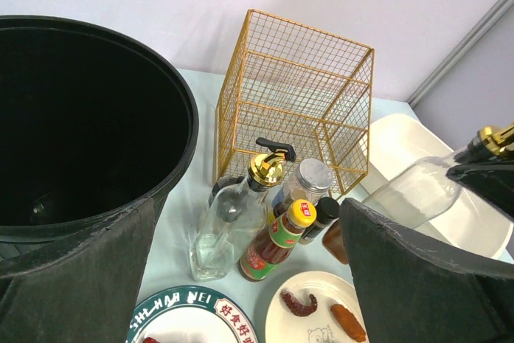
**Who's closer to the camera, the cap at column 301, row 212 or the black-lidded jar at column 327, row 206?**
cap

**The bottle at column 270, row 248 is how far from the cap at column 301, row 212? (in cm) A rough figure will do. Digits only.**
8

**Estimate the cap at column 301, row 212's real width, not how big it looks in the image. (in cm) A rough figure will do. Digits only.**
3

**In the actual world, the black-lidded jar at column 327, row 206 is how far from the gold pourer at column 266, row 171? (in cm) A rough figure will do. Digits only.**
24

